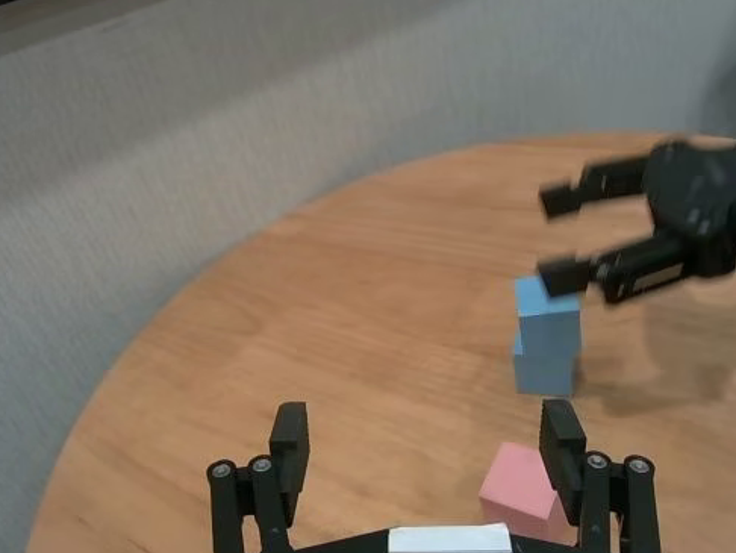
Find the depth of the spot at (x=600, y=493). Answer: 13.4cm.
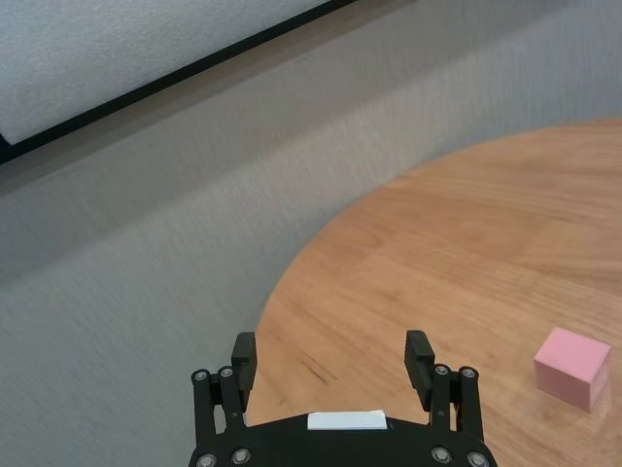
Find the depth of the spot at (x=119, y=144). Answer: 42.3cm.
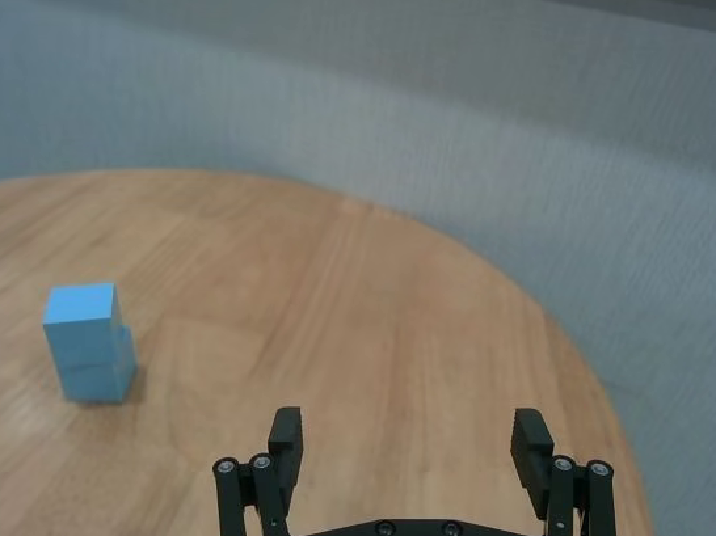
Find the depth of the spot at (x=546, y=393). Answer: 32.9cm.
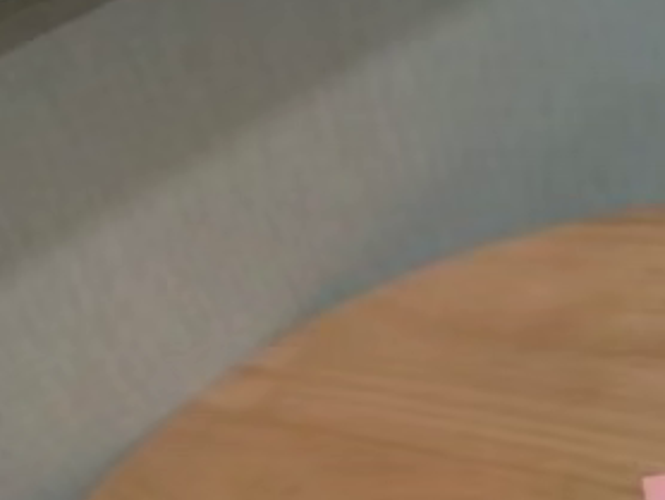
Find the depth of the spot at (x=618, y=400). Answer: 41.2cm.
